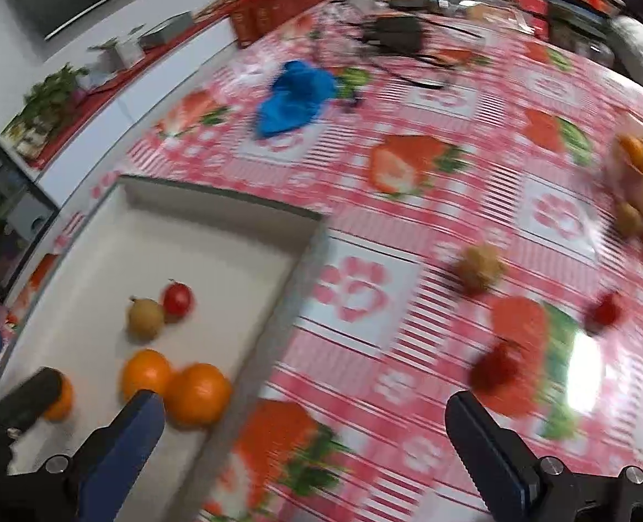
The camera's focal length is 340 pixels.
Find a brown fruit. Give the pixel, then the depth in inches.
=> (480, 268), 7.1 in
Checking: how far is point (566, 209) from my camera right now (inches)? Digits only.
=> 8.6
